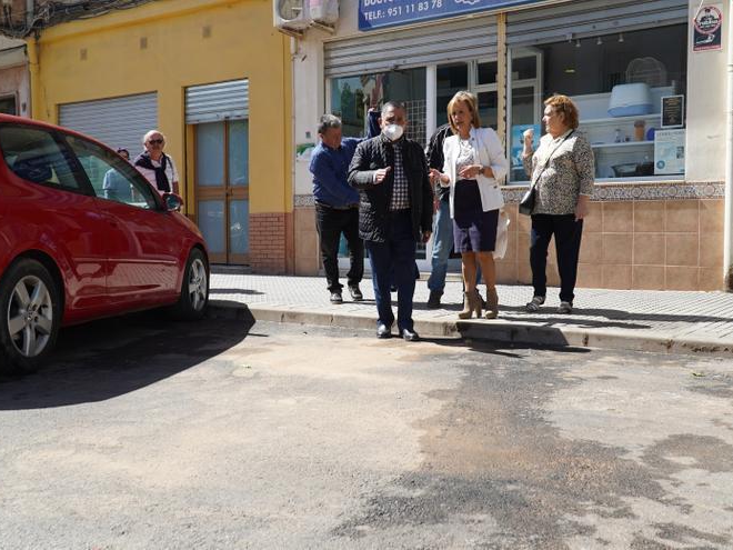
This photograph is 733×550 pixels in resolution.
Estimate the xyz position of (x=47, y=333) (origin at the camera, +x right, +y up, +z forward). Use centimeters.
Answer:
(-209, -38, 556)

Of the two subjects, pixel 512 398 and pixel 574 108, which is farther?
pixel 574 108

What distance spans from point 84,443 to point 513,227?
7.41 meters

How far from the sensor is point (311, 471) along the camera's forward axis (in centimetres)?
340

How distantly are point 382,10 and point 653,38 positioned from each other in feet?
12.2

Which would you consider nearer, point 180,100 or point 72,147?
point 72,147

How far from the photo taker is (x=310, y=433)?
13.0 ft

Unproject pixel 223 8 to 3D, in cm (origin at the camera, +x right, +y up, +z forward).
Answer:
(-221, 413, 1312)

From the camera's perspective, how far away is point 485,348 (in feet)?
21.0

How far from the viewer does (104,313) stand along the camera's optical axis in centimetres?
631

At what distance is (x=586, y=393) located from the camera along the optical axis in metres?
4.81

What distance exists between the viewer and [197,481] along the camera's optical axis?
3297mm

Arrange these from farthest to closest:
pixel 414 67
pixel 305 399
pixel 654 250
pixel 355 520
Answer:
1. pixel 414 67
2. pixel 654 250
3. pixel 305 399
4. pixel 355 520

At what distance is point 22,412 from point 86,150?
2726mm

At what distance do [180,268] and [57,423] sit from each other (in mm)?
3381

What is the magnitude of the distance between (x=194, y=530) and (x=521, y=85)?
28.8ft

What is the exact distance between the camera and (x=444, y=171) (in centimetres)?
726

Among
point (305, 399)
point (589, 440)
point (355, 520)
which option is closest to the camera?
point (355, 520)

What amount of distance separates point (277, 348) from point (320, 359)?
62 centimetres

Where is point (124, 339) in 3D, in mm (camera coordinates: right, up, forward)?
(-1978, -528, 6953)

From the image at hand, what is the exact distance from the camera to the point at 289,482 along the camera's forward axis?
3271 millimetres

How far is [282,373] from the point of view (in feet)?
17.8

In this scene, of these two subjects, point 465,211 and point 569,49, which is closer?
point 465,211
